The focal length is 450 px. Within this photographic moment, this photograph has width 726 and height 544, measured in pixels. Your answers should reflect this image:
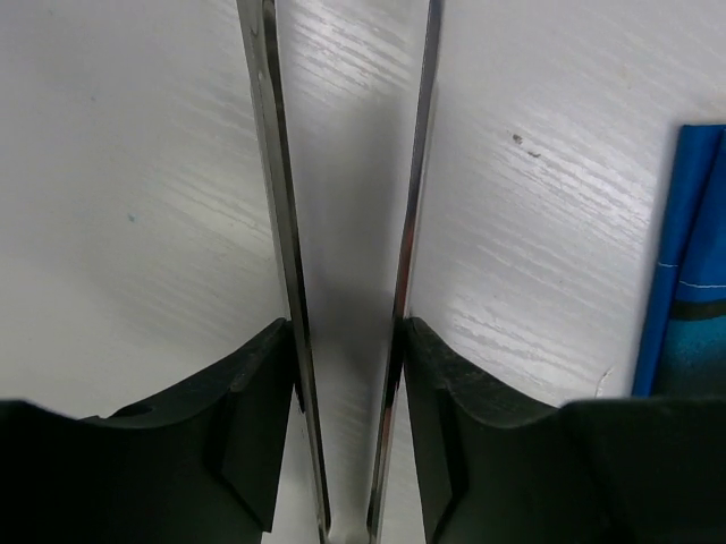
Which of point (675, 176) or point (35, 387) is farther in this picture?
point (35, 387)

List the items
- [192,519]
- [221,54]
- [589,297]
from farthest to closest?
[589,297]
[221,54]
[192,519]

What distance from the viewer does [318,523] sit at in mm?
178

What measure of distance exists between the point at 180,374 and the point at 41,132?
88 mm

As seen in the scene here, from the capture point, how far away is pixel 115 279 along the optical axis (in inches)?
5.75

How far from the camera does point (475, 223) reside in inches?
5.39

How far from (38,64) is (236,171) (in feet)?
0.204

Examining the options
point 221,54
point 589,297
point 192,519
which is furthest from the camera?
point 589,297

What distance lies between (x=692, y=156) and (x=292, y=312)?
12.8 centimetres

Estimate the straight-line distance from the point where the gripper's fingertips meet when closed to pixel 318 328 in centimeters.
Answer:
1.0

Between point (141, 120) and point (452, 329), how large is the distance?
116 mm

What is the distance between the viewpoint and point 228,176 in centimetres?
13.4

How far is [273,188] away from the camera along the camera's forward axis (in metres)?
0.135

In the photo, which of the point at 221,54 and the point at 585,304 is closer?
the point at 221,54

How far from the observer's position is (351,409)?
0.160 m

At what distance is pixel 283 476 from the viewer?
87 millimetres

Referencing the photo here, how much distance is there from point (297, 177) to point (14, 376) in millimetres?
128

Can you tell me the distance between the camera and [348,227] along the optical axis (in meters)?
0.138

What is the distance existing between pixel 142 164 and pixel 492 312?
12.0 centimetres

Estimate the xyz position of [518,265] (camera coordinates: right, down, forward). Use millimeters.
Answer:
(49, -4, 141)

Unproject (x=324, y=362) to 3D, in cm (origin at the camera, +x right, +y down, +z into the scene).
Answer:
(-1.4, 2.9, 15.4)

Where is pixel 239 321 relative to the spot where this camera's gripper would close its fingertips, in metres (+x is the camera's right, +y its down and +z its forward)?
(-0.037, -0.002, 0.000)

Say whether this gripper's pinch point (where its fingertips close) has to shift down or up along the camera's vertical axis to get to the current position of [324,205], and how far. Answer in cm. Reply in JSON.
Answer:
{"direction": "up", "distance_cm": 3.9}

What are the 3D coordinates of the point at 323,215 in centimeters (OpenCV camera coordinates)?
(-1.3, -1.9, 13.7)

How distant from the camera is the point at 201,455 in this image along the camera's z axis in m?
0.047

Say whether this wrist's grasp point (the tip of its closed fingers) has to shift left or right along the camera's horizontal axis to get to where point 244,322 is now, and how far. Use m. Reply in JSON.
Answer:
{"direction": "left", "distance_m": 0.035}

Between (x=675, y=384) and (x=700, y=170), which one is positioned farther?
(x=675, y=384)
